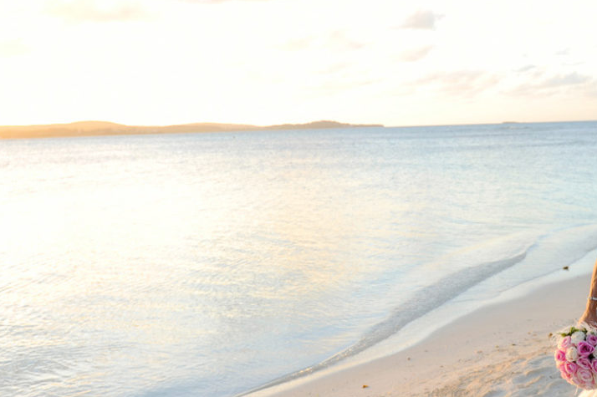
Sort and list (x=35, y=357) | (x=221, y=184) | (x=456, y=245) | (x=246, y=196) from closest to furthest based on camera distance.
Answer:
(x=35, y=357), (x=456, y=245), (x=246, y=196), (x=221, y=184)

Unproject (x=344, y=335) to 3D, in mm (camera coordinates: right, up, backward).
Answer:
(678, -1957, -8926)

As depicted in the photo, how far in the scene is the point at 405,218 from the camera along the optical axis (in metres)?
19.1

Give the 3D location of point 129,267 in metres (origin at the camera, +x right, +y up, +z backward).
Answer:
(-3.61, -1.51, -14.66)

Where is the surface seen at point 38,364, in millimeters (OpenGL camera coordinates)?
(-3260, -2144, -8825)

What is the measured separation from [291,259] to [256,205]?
10.4 meters

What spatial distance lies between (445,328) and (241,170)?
38.1 m

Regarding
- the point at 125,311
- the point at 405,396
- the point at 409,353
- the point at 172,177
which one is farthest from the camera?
the point at 172,177

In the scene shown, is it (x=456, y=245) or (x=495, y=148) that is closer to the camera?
(x=456, y=245)

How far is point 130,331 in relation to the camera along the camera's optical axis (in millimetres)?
9997

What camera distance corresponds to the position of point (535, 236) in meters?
15.0

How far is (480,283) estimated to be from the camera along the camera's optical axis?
1087 centimetres

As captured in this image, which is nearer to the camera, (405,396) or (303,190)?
(405,396)

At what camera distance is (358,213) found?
20838 mm

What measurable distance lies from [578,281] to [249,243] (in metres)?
8.66

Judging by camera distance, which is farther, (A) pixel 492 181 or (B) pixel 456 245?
(A) pixel 492 181

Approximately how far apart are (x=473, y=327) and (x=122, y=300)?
649cm

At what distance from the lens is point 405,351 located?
781 cm

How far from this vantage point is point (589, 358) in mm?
3435

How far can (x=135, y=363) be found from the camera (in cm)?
859

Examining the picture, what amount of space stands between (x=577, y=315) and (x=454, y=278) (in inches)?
130

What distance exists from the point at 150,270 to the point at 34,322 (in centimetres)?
346

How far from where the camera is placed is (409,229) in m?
17.1
